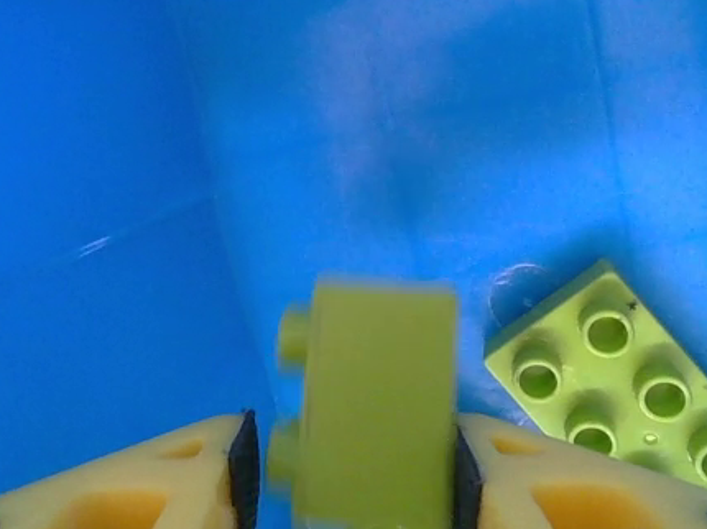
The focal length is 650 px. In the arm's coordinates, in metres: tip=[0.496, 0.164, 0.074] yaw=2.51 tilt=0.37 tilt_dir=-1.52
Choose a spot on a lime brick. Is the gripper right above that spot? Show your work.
Lime brick: at (377, 408)
Spot straight below the gripper: (346, 447)
Gap right in the image ≈ 0.006 m
Gap up in the image ≈ 0.011 m
Image right, in the arm's axes = (cos(yaw), sin(yaw)) = (cos(2.51), sin(2.51)) = (-0.807, 0.590)
Image up, in the arm's axes = (-sin(yaw), cos(yaw)) = (-0.590, -0.807)
Move = gap right · image right + gap up · image up = 0.006 · (-0.807, 0.590) + 0.011 · (-0.590, -0.807) = (-0.011, -0.005) m
Target = tip + move = (0.496, 0.164) + (-0.011, -0.005) = (0.485, 0.159) m
Length of the move = √((-0.011)² + (-0.005)²) = 0.012 m
Lined up (within 0.02 m)? 0.012 < 0.02, so yes
